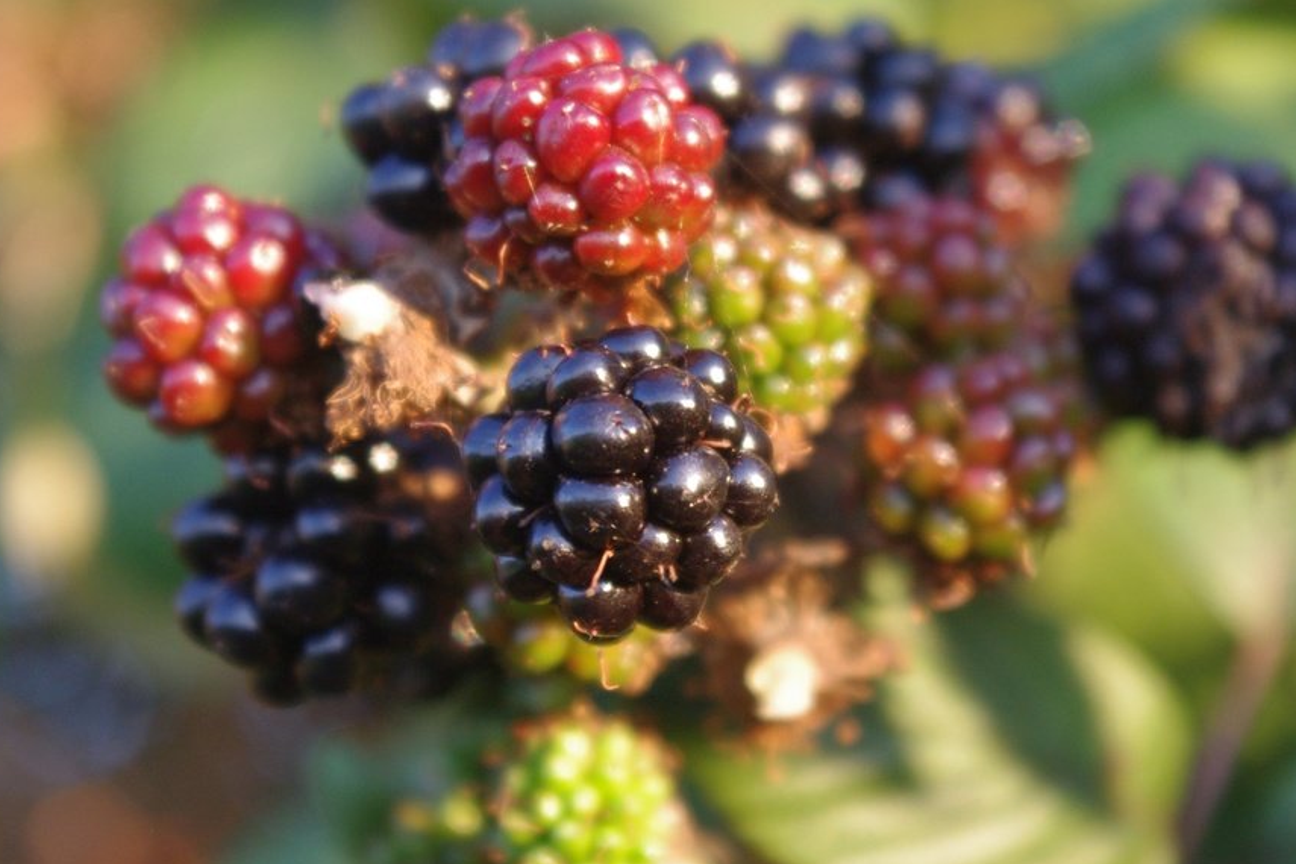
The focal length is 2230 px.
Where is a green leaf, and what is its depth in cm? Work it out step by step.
Pixel: (981, 795)
Endpoints: (714, 802), (1180, 782)
Apparent size = √((1180 - 714)² + (802 - 782)²) = 466 px
Actual size ≈ 3.1 cm
Depth = focal length × actual size / apparent size = 2230 × 3.1 / 466 = 14.8 cm
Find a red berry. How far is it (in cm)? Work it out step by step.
Pixel: (584, 169)
Endpoints: (444, 178), (719, 158)
Apparent size = √((719 - 444)² + (178 - 158)²) = 276 px
Actual size ≈ 1.5 cm
Depth = focal length × actual size / apparent size = 2230 × 1.5 / 276 = 12.1 cm
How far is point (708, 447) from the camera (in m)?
0.120
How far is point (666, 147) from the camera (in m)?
0.124
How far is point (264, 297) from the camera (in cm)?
13.5
